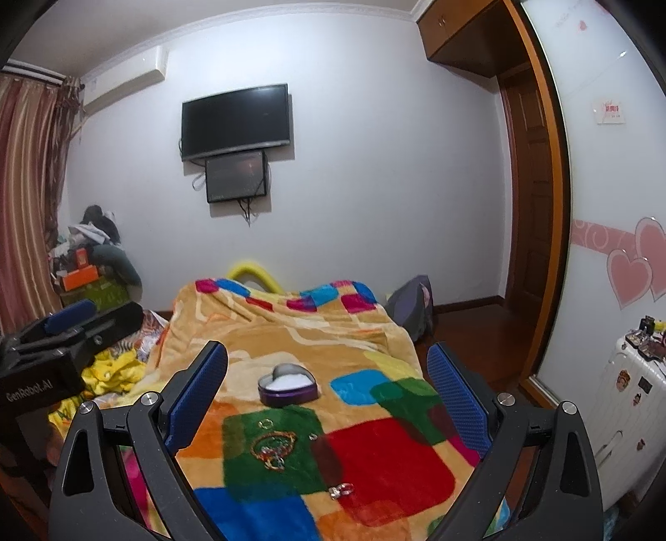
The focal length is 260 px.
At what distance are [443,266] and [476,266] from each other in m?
0.331

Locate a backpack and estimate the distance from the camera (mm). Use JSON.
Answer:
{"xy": [412, 308], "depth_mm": 1514}

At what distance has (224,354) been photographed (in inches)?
4.26

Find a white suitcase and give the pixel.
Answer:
(624,400)

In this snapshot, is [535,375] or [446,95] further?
[446,95]

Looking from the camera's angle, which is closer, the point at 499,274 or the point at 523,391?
the point at 523,391

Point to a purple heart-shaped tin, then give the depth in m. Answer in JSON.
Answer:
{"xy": [288, 390], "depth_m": 0.381}

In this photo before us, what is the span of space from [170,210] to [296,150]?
36.93 inches

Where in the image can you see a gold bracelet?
(275, 447)

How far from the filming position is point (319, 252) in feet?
5.454

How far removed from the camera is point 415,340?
149.4 cm

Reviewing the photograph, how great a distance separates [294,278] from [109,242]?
140.8cm

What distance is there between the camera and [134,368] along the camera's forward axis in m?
0.576

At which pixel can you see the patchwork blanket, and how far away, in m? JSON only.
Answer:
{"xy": [291, 337], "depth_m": 0.594}

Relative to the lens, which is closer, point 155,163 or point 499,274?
point 155,163

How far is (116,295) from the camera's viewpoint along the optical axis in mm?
1412

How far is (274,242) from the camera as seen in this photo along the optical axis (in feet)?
5.323

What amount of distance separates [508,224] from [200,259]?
2362 millimetres

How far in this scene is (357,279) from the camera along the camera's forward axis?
1.733 meters

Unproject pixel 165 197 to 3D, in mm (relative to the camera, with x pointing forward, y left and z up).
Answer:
(1462, 1086, 528)

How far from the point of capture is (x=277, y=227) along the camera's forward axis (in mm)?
1596

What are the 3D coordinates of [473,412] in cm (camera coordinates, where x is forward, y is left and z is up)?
(6.8, -5.1, -4.7)
